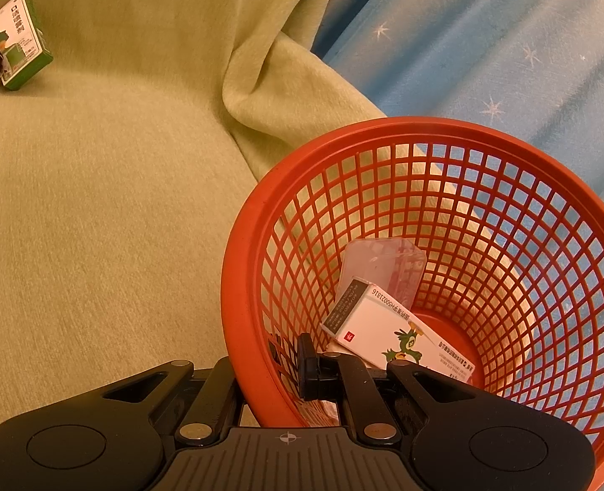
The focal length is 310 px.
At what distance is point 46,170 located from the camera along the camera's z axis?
0.19 meters

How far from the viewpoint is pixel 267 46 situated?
1.448 ft

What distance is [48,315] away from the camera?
12.9 centimetres

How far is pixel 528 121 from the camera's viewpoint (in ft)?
1.15

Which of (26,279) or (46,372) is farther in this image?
(26,279)

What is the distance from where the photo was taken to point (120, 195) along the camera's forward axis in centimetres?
22.8

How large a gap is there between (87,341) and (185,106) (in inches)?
16.42

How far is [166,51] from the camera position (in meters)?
0.38

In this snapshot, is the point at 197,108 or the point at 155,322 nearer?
the point at 155,322

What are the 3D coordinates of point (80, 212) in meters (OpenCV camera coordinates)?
(-0.164, -0.029, 0.190)

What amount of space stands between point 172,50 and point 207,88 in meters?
0.10

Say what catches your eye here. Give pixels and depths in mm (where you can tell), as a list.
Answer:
- blue starred cloth [477,45]: 342 mm
- red mesh basket [246,269]
- white medicine box [398,335]

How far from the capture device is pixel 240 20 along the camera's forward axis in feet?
1.28

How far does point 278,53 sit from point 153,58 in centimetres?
20.4

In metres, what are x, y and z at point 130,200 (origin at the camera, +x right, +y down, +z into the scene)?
(-0.144, -0.041, 0.234)

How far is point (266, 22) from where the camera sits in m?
0.41

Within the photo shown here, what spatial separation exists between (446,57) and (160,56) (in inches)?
17.01

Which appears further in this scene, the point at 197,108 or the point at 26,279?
the point at 197,108
